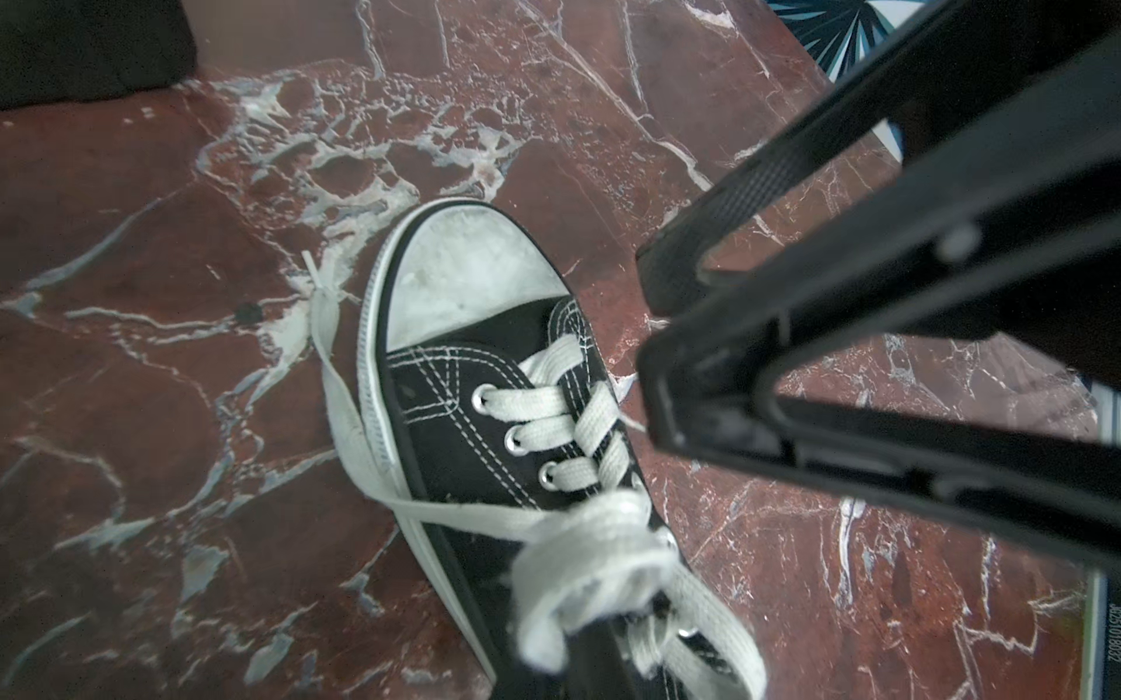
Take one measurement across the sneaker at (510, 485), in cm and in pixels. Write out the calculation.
True size ≈ 7.7 cm
Opposite edges: (407, 540), (623, 427)
Size in the image = √((623 - 407)² + (540 - 427)²) = 244 px
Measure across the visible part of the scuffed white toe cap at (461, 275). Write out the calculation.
True size ≈ 4.3 cm
Opposite edges: (440, 209), (477, 321)
Size in the image = √((477 - 440)² + (321 - 209)²) = 118 px
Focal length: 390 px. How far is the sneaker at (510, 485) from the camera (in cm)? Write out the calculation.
Depth = focal length · true size / size in the image = 390 · 7.7 / 244 = 12.3 cm
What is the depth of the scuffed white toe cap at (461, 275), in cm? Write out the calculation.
Depth = focal length · true size / size in the image = 390 · 4.3 / 118 = 14.2 cm
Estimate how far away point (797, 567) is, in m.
0.195
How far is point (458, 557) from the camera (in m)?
0.118
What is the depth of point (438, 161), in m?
0.200
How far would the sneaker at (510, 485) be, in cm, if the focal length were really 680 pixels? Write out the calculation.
Depth = focal length · true size / size in the image = 680 · 7.7 / 244 = 21.5 cm
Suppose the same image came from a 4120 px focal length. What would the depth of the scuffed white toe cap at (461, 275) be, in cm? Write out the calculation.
Depth = focal length · true size / size in the image = 4120 · 4.3 / 118 = 150.1 cm
